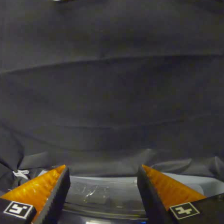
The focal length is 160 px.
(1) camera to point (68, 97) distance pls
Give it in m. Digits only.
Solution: 0.459
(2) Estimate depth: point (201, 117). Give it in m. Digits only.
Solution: 0.530
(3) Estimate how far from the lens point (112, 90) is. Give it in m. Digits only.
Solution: 0.432
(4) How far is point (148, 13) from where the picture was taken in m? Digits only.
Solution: 0.242
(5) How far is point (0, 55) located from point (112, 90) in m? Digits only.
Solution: 0.345
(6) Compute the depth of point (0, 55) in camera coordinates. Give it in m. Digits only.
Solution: 0.317
